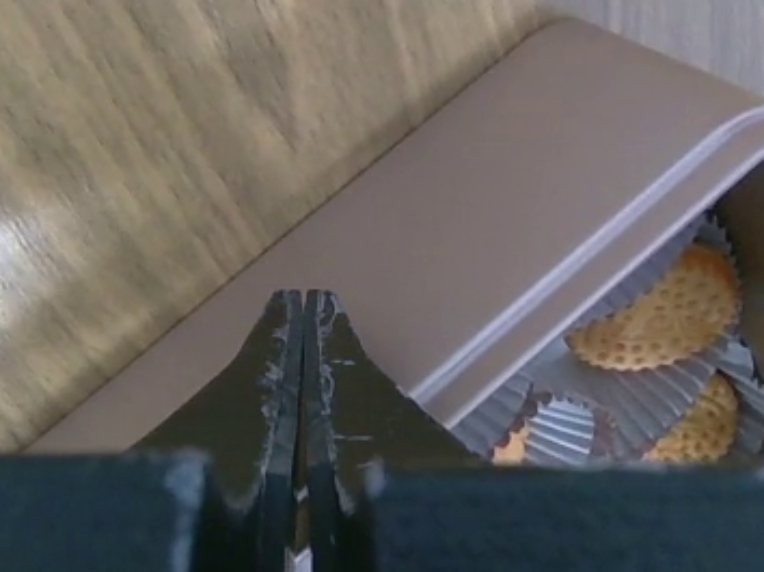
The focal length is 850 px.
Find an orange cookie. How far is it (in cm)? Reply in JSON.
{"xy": [689, 305], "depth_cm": 21.6}
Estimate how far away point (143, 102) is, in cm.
14.9
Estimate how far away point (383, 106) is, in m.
0.176
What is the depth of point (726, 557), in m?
0.032
